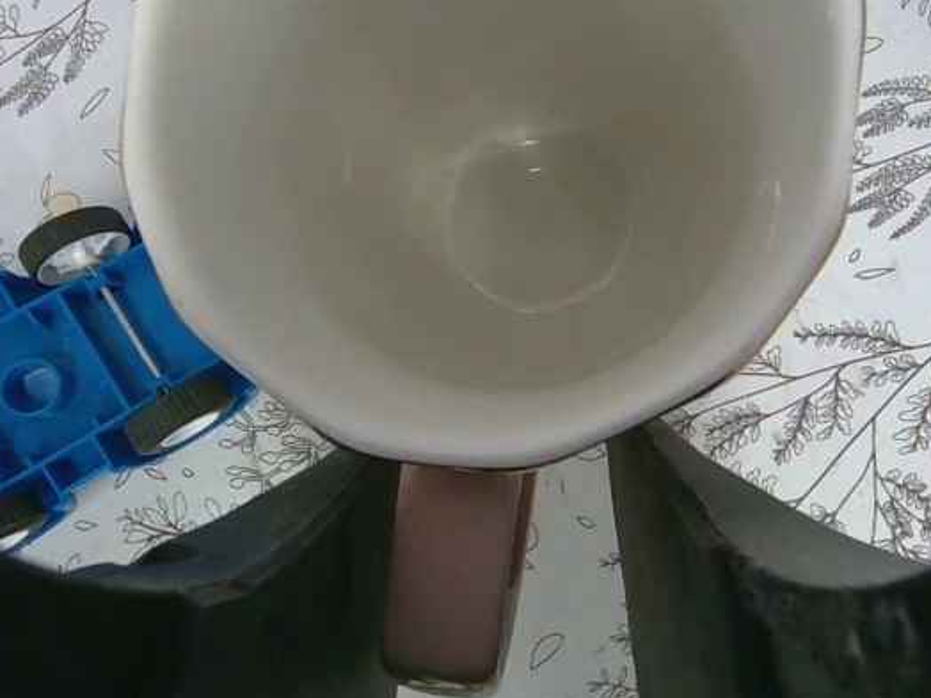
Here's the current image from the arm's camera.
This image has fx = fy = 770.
Operator: Along the line the hand is pointing, how far ahead of the fingertips does the mug lie?
(A) 37 millimetres
(B) 22 millimetres
Robot: (B) 22 millimetres
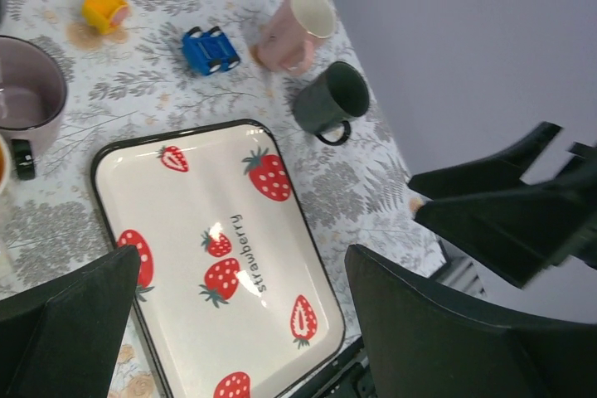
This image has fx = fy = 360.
Operator: Along the line the hand is pointing, how far ahead of the fingertips does the dark green glazed mug lie?
(A) 831 millimetres
(B) 354 millimetres
(C) 542 millimetres
Robot: (B) 354 millimetres
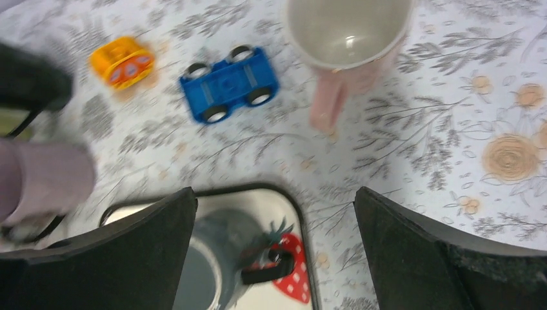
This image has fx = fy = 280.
Operator: Along the line the hand is pointing, how far ahead of the fingertips does the mug seen at column 344, row 33 lie?
(A) 117 millimetres
(B) 195 millimetres
Robot: (B) 195 millimetres
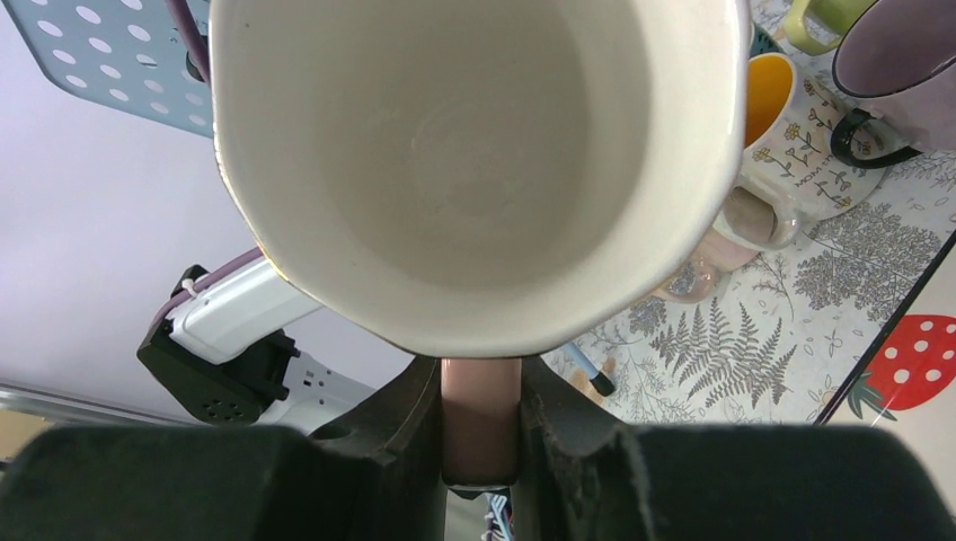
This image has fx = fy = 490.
Operator: Along the line the hand is pointing, how far ahead of the fingertips does the purple mug lie?
(A) 160 millimetres
(B) 229 millimetres
(C) 112 millimetres
Robot: (B) 229 millimetres
